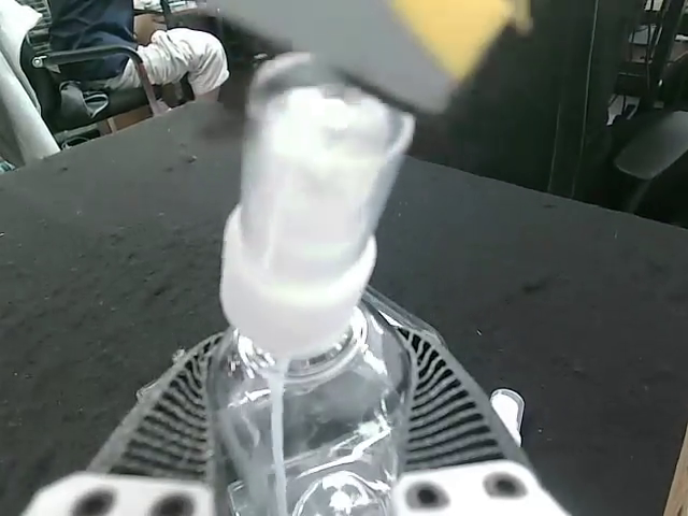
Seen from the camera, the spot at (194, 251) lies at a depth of 37.8 centimetres.
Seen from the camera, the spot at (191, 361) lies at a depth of 10.6 centimetres.
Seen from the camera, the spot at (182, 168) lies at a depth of 48.8 centimetres.
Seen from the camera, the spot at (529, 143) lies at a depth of 67.4 centimetres.
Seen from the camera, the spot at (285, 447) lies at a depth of 10.3 centimetres.
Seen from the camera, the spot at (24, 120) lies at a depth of 123.2 centimetres.
